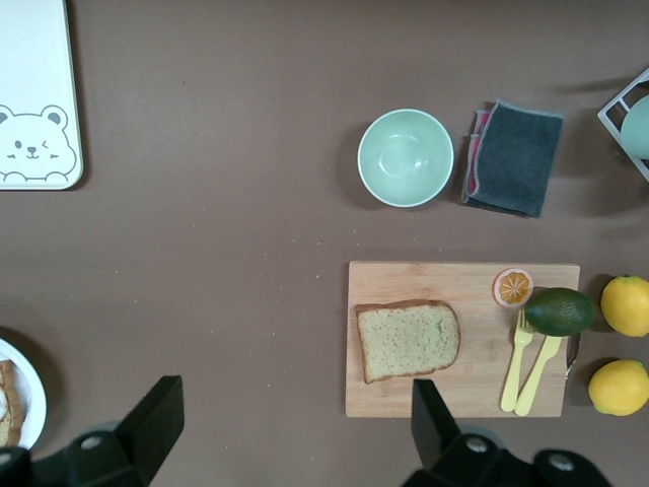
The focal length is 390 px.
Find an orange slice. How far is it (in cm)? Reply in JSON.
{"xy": [512, 284], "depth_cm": 55.2}
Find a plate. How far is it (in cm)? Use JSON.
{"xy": [30, 388], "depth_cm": 55.8}
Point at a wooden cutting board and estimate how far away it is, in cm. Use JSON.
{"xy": [470, 386], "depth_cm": 58.3}
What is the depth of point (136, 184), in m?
0.54
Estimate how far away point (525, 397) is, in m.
0.58
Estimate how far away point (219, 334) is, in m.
0.58
